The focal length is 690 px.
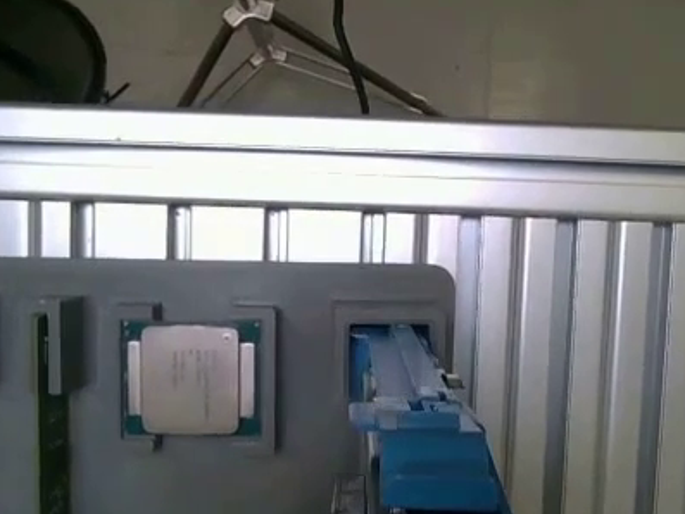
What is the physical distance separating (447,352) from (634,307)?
0.273ft

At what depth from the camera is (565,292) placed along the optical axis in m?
0.29

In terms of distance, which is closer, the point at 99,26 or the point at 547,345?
the point at 547,345

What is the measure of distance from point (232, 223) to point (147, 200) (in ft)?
0.12

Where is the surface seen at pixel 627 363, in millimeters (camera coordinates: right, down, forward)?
(121, 45, 285)

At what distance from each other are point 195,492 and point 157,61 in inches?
35.95

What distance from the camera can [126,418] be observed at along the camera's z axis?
0.871 feet

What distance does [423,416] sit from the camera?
14.0 cm

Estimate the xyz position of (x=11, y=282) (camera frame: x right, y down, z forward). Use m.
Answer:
(-0.131, 0.010, 0.272)

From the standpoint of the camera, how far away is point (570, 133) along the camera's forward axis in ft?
0.96

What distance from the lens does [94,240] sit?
0.28 metres

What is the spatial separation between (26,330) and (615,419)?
0.793ft

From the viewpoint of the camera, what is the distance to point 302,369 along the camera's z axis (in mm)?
269

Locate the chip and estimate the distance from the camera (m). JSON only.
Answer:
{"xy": [192, 376], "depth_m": 0.261}

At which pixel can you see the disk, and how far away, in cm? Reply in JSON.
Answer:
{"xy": [428, 492], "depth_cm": 11.7}

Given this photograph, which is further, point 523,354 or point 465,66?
point 465,66

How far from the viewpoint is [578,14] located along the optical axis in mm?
1094

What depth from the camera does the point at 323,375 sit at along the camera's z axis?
27.0 centimetres
